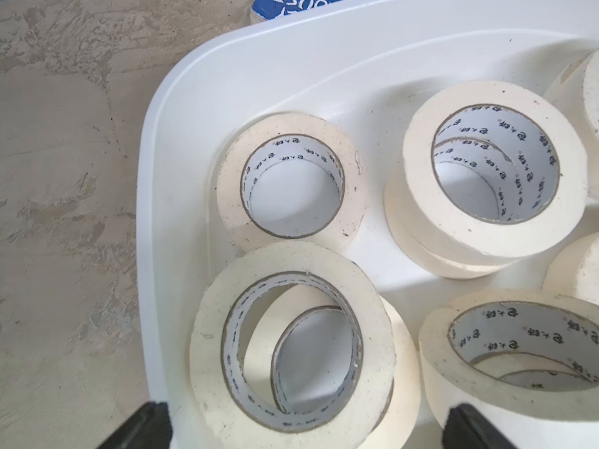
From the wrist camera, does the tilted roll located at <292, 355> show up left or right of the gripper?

Left.

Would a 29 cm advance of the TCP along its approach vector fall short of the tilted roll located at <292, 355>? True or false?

False.

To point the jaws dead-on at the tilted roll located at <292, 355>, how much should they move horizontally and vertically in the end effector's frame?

Left 1.7 cm, then down 10.0 cm.

